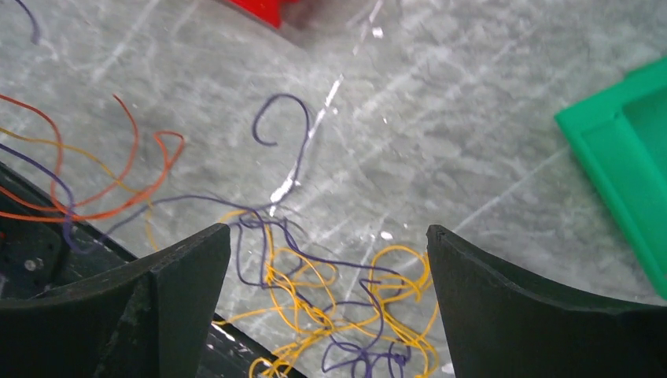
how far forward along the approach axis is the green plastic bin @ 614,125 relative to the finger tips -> About 2.1 in, forward only.
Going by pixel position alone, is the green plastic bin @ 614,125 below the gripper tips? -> No.
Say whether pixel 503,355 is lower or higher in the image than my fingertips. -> In the image, pixel 503,355 appears lower than the fingertips.
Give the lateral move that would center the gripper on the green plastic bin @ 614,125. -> Probably 5.7 in to the right.
